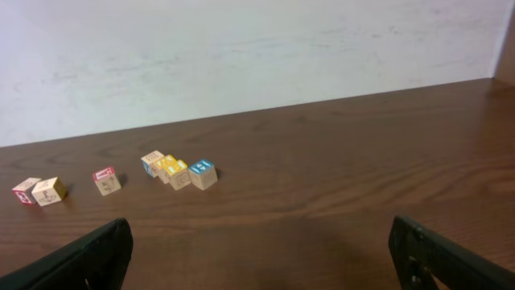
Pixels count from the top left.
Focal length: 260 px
What gripper opening do I need for the bug-marked block at pixel x=203, y=170, in millimetres? Answer in a sentence.
The width across the bug-marked block at pixel x=203, y=170 works out to 39 millimetres.
Guess how far the bug-marked block at pixel x=203, y=170 is from the lens. Use millimetres. Answer in a sentence.
Seen from the camera, the bug-marked block at pixel x=203, y=170 lies at a depth of 382 millimetres.
